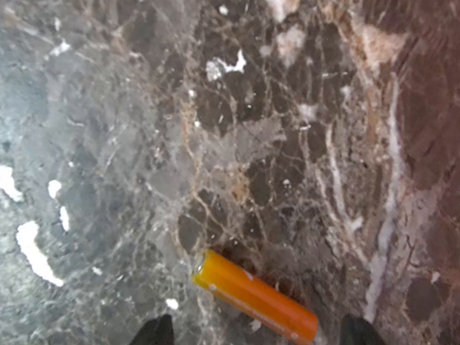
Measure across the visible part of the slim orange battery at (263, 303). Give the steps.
True size ≈ 4.4 cm
Edge pixels: (200, 264), (315, 335)
Size in pixels = √((315 − 200)² + (335 − 264)²) = 135 px
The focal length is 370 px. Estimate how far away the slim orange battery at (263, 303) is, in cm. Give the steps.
Distance = focal length × true size / size in pixels = 370 × 4.4 / 135 = 12.1 cm
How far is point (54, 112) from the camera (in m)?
0.107
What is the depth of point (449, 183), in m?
0.128
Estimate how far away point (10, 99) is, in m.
0.105
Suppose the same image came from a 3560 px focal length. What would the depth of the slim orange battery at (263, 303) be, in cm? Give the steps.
Distance = focal length × true size / size in pixels = 3560 × 4.4 / 135 = 116.0 cm
